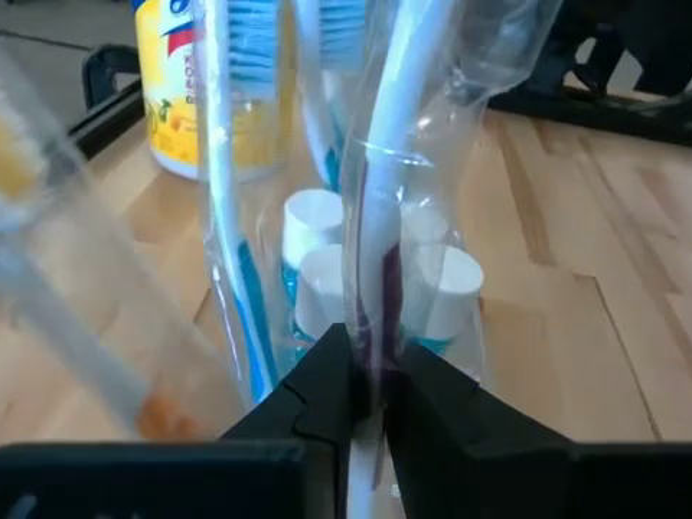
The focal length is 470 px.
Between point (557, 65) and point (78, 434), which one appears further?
point (557, 65)

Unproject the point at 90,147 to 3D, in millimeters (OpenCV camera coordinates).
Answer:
(-204, -89, 361)

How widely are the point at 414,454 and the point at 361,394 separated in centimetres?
1.5

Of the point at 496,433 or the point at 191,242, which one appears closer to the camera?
the point at 496,433

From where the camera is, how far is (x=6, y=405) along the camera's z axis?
0.172m

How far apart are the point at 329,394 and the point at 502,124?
1.615 ft

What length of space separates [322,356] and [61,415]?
13.9 cm

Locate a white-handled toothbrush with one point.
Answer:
(398,173)

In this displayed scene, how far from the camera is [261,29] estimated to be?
132 mm

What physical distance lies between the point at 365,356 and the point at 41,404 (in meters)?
0.154

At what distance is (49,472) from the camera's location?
34mm

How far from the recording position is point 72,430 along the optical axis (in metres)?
0.168

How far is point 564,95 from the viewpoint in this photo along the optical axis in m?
0.517

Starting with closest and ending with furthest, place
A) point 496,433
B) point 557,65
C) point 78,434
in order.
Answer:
point 496,433 → point 78,434 → point 557,65

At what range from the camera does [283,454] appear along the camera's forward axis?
0.035m

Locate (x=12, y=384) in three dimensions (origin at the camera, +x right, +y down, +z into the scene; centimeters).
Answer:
(-13.4, 5.0, 17.9)

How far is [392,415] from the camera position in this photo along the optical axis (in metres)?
0.089

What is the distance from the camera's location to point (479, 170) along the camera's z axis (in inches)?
16.10
